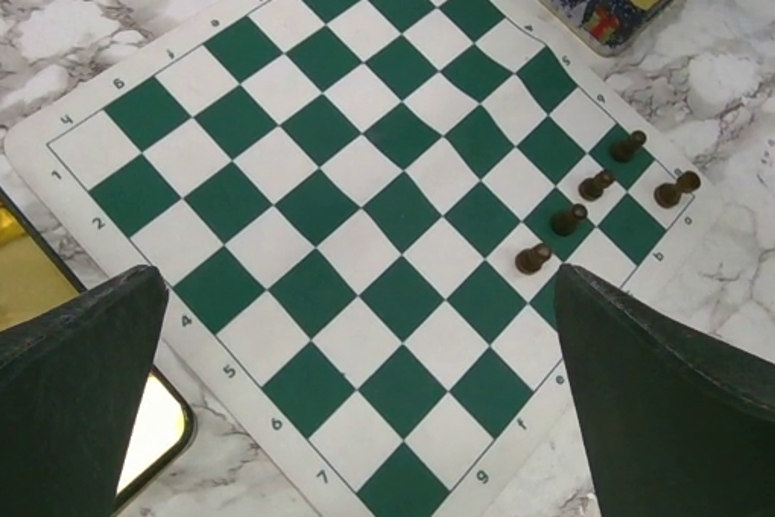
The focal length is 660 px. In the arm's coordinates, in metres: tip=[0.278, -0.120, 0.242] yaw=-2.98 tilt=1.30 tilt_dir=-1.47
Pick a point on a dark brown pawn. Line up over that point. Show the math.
Dark brown pawn: pixel (626, 149)
Where the gripper would land: (291, 403)
Offset right in the picture ≈ 0.214 m
Offset up in the picture ≈ 0.165 m
Picture right, in the arm's axes = (cos(yaw), sin(yaw)) = (cos(-2.98), sin(-2.98)) = (-0.987, -0.161)
Picture up, in the arm's axes = (-sin(yaw), cos(yaw)) = (0.161, -0.987)
Move = offset right × picture right + offset up × picture up = 0.214 × (-0.987, -0.161) + 0.165 × (0.161, -0.987) = (-0.185, -0.197) m
Goal = tip + move = (0.278, -0.120) + (-0.185, -0.197) = (0.093, -0.317) m
Distance to move = √((-0.185)² + (-0.197)²) = 0.270 m
Lined up to begin with (within 0.02 m)? 0.270 ≥ 0.02, so no
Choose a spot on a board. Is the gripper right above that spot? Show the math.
Board: pixel (336, 146)
Where the gripper would land: (291, 403)
Offset right in the picture ≈ 0.020 m
Offset up in the picture ≈ 0.153 m
Picture right, in the arm's axes = (cos(yaw), sin(yaw)) = (cos(-2.98), sin(-2.98)) = (-0.987, -0.161)
Picture up, in the arm's axes = (-sin(yaw), cos(yaw)) = (0.161, -0.987)
Move = offset right × picture right + offset up × picture up = 0.020 × (-0.987, -0.161) + 0.153 × (0.161, -0.987) = (0.005, -0.154) m
Goal = tip + move = (0.278, -0.120) + (0.005, -0.154) = (0.283, -0.274) m
Distance to move = √(0.005² + (-0.154)²) = 0.154 m
Lined up (within 0.02 m)? 0.154 ≥ 0.02, so no
